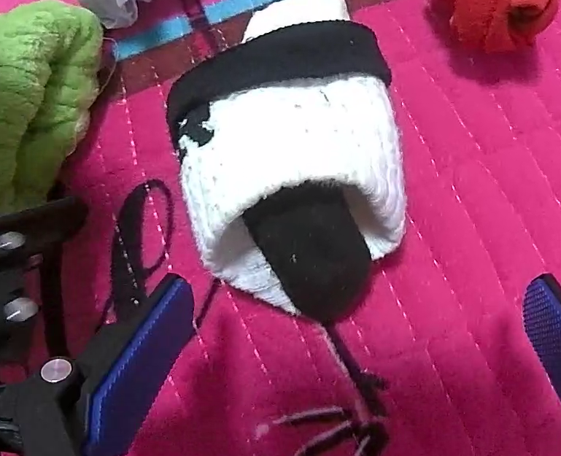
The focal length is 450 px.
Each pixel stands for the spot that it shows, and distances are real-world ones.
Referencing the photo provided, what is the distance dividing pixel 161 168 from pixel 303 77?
7.4 centimetres

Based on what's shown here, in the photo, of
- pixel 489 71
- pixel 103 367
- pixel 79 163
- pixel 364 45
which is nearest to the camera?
pixel 103 367

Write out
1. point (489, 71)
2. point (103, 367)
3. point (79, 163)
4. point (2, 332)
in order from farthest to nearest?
point (79, 163) > point (489, 71) > point (2, 332) > point (103, 367)

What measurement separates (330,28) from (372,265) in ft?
0.259

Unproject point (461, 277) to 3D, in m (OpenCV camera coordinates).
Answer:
(0.061, 0.018, 0.144)

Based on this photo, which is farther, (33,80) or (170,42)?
(170,42)

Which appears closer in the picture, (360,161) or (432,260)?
(360,161)

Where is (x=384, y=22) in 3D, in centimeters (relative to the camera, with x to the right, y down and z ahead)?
(4.1, -8.5, 16.9)

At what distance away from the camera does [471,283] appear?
0.471 ft

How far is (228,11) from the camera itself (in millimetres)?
182

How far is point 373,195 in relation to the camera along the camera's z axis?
4.45 inches

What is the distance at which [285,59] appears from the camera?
0.406 ft

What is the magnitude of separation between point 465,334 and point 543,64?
0.377ft

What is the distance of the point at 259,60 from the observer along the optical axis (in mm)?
125

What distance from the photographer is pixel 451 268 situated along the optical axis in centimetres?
14.5

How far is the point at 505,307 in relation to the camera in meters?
0.140

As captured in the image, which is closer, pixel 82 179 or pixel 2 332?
pixel 2 332

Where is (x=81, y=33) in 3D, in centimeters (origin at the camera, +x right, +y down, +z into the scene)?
(-8.3, -7.3, 15.6)

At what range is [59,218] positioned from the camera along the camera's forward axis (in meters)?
0.147

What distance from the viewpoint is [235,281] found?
137 millimetres

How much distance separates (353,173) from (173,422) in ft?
0.361

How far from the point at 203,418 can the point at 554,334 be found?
0.116 m

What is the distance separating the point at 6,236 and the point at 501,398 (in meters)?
0.168
